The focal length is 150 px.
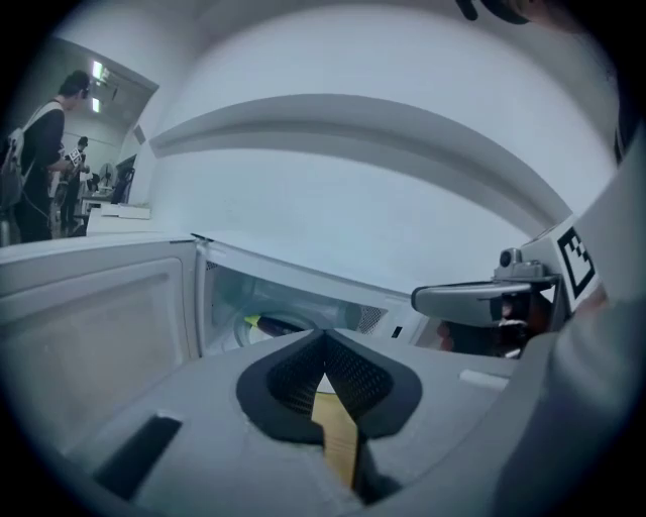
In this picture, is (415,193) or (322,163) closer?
(415,193)

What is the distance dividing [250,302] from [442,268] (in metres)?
0.664

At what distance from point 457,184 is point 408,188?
0.211 meters

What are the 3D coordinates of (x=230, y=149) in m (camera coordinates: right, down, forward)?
(-0.536, -0.617, 0.695)

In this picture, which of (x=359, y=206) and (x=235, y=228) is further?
(x=235, y=228)

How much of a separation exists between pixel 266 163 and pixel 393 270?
2.385 ft

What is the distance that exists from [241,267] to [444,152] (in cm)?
77.1

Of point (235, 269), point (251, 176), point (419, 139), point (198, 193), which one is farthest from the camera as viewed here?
point (198, 193)

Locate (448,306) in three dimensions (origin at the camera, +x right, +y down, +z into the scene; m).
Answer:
(0.110, 0.044, 0.109)

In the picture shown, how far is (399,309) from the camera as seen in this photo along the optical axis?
8.14 inches

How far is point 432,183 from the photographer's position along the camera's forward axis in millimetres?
469

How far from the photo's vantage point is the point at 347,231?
0.561 metres

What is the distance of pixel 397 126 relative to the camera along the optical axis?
0.440 meters

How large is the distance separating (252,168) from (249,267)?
69.8 centimetres

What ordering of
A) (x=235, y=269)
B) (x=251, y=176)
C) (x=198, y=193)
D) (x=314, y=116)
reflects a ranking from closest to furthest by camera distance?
(x=235, y=269)
(x=314, y=116)
(x=251, y=176)
(x=198, y=193)

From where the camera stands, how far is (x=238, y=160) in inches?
26.76

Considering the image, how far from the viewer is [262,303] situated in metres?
0.433

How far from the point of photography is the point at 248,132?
65.7cm

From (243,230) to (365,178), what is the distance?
591 millimetres

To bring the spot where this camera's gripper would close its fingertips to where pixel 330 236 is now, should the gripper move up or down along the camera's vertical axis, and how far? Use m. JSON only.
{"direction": "up", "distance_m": 0.129}

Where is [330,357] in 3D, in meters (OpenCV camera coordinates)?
(0.005, 0.071, 0.095)

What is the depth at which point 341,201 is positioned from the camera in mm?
559

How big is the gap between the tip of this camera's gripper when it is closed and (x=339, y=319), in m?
0.350

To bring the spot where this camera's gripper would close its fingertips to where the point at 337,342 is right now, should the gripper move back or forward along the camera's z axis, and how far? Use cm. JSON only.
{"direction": "back", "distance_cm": 2.1}

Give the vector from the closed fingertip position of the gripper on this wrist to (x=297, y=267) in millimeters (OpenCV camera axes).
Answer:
(-41, -40, 81)

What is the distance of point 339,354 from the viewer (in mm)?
85

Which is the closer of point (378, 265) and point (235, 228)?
point (378, 265)
